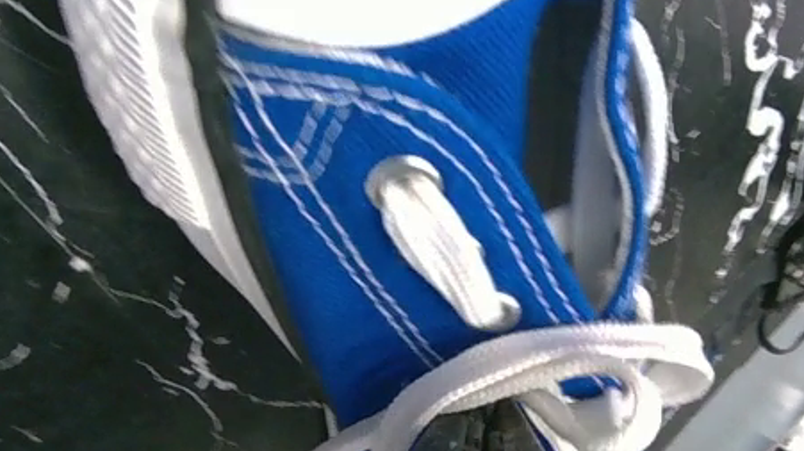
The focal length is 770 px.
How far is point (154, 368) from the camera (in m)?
0.145
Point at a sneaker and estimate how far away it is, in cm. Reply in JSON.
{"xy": [305, 8], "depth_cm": 8.4}
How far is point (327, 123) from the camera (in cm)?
9.5
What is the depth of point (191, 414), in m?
0.159
